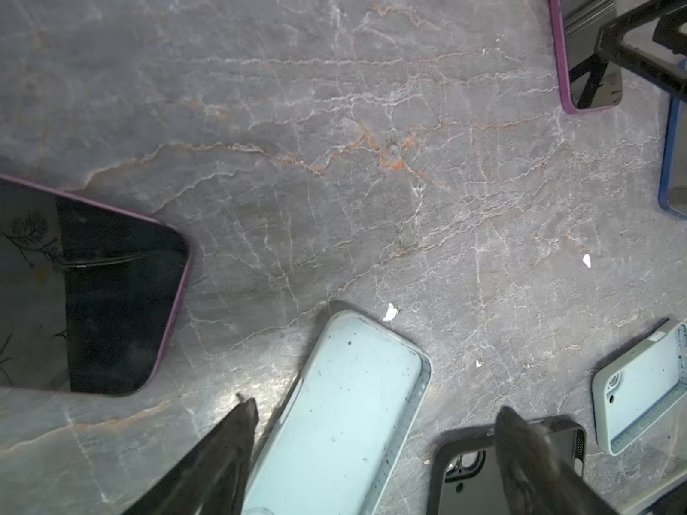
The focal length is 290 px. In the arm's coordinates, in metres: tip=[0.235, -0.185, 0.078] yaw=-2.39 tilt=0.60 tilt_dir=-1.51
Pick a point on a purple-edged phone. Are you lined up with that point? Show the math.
Purple-edged phone: at (71, 271)
Going straight down, the gripper lands at: (319, 350)
Offset right in the picture ≈ -0.101 m
Offset up in the picture ≈ 0.045 m
Picture right, in the arm's axes = (cos(yaw), sin(yaw)) = (cos(-2.39), sin(-2.39)) = (-0.731, -0.683)
Picture up, in the arm's axes = (-sin(yaw), cos(yaw)) = (0.683, -0.731)
Move = offset right × picture right + offset up × picture up = -0.101 × (-0.731, -0.683) + 0.045 × (0.683, -0.731) = (0.105, 0.036) m
Target = tip + move = (0.235, -0.185) + (0.105, 0.036) = (0.340, -0.149) m
Distance to move = √(0.105² + 0.036²) = 0.111 m
Lined up (within 0.02 m)? 0.111 ≥ 0.02, so no
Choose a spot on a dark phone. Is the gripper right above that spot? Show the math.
Dark phone: at (466, 481)
Going straight down, the gripper lands at: (319, 350)
Offset right in the picture ≈ 0.102 m
Offset up in the picture ≈ -0.098 m
Picture right, in the arm's axes = (cos(yaw), sin(yaw)) = (cos(-2.39), sin(-2.39)) = (-0.731, -0.683)
Picture up, in the arm's axes = (-sin(yaw), cos(yaw)) = (0.683, -0.731)
Move = offset right × picture right + offset up × picture up = 0.102 × (-0.731, -0.683) + (-0.098) × (0.683, -0.731) = (-0.141, 0.002) m
Target = tip + move = (0.235, -0.185) + (-0.141, 0.002) = (0.094, -0.183) m
Distance to move = √((-0.141)² + 0.002²) = 0.141 m
Lined up (within 0.02 m)? 0.141 ≥ 0.02, so no
